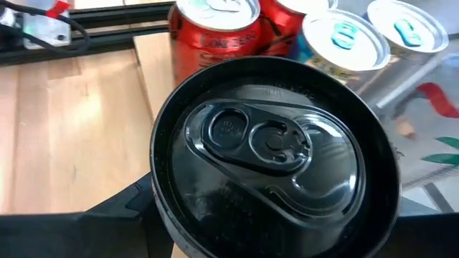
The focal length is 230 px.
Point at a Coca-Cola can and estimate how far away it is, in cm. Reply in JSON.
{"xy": [214, 25], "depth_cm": 14.0}
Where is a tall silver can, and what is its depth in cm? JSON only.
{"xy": [414, 34], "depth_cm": 14.7}
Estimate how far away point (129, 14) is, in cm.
34.9
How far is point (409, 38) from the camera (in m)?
0.14
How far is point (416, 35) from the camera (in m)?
0.15
